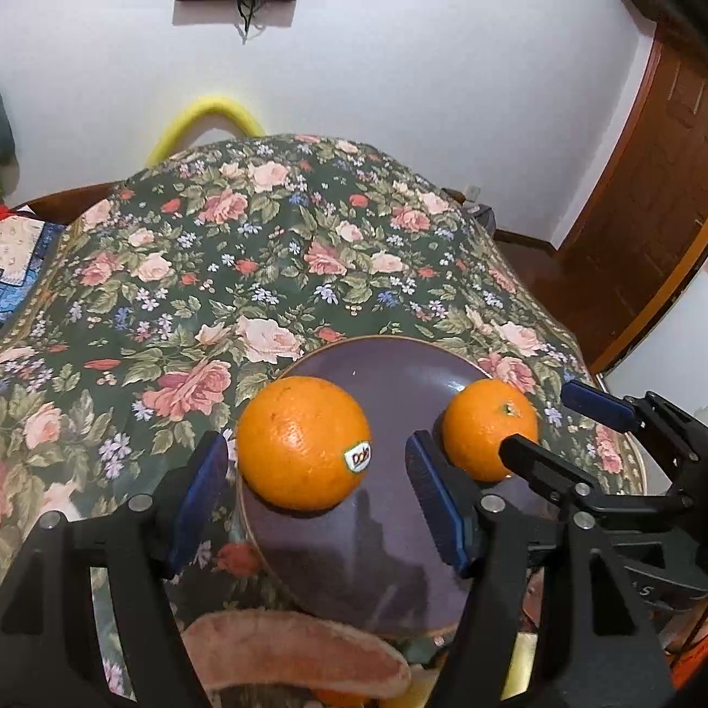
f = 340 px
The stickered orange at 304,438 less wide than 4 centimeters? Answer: No
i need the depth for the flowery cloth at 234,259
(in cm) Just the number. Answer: 33.4
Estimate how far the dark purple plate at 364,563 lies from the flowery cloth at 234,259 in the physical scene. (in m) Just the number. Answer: 0.299
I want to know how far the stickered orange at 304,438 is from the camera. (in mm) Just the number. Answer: 141
